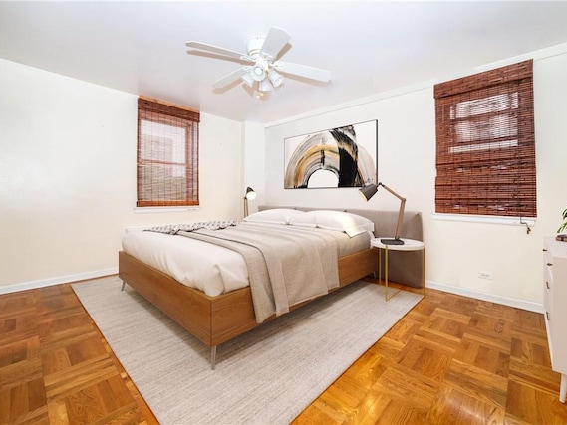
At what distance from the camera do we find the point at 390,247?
2.51 meters

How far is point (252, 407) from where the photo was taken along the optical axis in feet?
4.33

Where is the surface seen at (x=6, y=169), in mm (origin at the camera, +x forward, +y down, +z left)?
(2911, -454, 2916)

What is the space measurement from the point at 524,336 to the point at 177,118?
4683 millimetres

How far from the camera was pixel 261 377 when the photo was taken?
5.02 ft

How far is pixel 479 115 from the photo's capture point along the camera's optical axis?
2.56 metres

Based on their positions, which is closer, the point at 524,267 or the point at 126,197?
the point at 524,267

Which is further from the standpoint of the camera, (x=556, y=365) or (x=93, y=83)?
(x=93, y=83)

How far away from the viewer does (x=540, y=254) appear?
2.28 meters

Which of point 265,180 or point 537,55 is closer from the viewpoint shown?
point 537,55

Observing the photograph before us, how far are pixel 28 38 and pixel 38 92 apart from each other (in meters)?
0.80

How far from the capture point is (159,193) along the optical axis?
395cm

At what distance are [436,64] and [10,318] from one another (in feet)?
14.9

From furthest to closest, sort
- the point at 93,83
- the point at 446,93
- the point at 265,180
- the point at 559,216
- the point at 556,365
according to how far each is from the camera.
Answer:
the point at 265,180 → the point at 93,83 → the point at 446,93 → the point at 559,216 → the point at 556,365

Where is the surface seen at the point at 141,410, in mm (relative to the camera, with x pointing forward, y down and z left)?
(1332, 981, 701)

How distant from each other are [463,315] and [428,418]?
4.54ft

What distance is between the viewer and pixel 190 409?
4.33ft

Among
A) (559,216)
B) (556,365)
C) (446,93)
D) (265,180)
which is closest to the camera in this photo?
(556,365)

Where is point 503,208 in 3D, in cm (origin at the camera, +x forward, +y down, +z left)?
(244, -4, -214)

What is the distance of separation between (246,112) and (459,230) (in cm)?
345

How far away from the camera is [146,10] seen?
199 cm

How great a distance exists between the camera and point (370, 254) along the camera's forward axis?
3039 millimetres

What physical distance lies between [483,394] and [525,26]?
8.71ft
